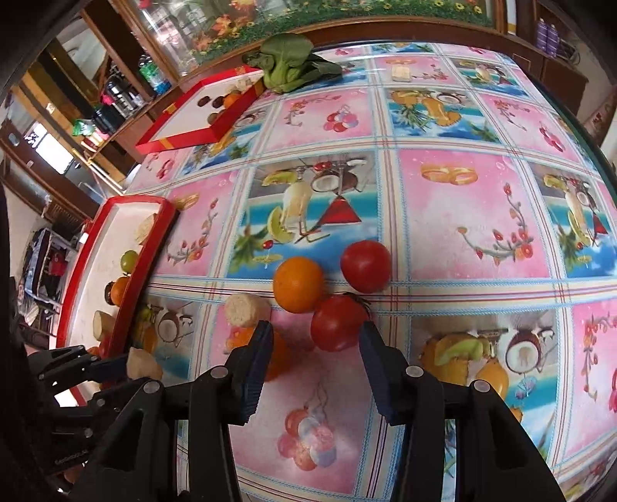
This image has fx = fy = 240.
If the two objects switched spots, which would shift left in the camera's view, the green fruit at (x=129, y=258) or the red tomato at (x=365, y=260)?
the red tomato
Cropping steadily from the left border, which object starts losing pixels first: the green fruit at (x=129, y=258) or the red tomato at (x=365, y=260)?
the green fruit
